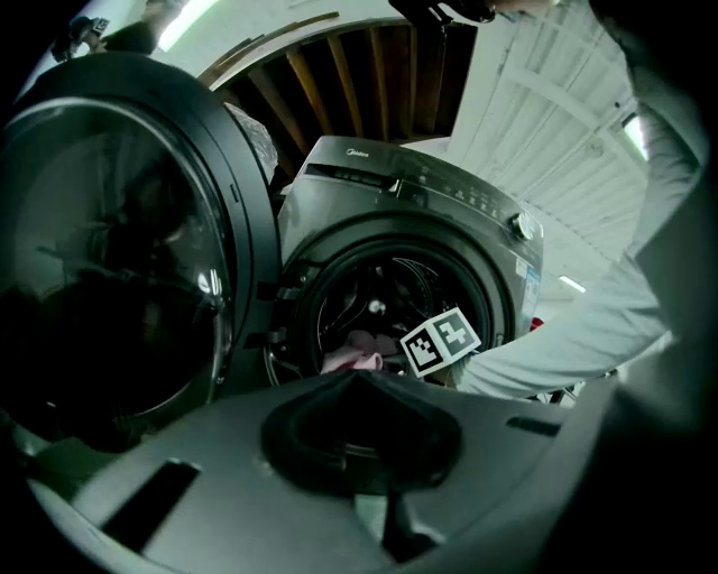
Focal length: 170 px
Need depth of the washing machine at pixel (449, 197) from the camera. In inches, please. Answer: 10.6 in
Find the real distance, not the image one, between the spot at (475, 343) and the washing machine at pixel (449, 197). In inches, please. Answer: 9.9 in
Please verify whether the lens is less than 20 in from the spot at (352, 182). Answer: Yes
Camera-wise, the spot at (281, 298) or the spot at (475, 343), which is closer? Answer: The spot at (475, 343)
I'm checking: the spot at (472, 207) further than 30 in from the camera? Answer: No
Between the spot at (281, 298) and the spot at (278, 151), what's the distance? In inches, please. Answer: 72.1 in
The spot at (348, 225) further away than the spot at (278, 151)? Answer: No
